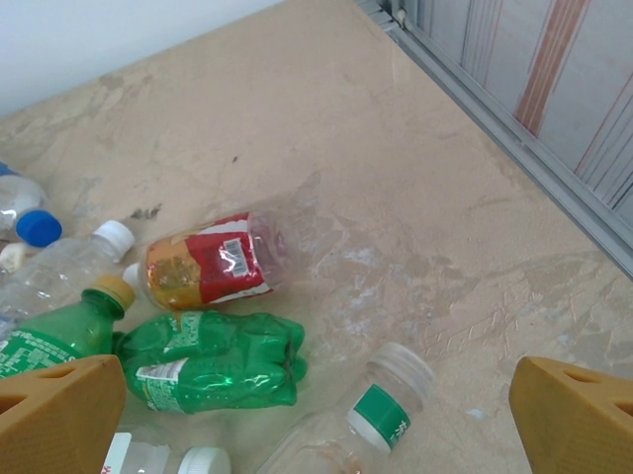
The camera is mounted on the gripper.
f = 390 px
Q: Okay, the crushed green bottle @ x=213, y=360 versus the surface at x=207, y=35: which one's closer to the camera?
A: crushed green bottle @ x=213, y=360
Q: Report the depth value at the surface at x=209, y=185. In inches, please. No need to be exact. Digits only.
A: 15
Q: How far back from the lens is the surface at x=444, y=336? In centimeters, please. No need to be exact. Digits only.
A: 27
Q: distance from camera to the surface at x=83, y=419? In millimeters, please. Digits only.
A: 80
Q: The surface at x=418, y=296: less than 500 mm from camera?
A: Yes.
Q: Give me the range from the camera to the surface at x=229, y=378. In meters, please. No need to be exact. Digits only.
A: 0.23
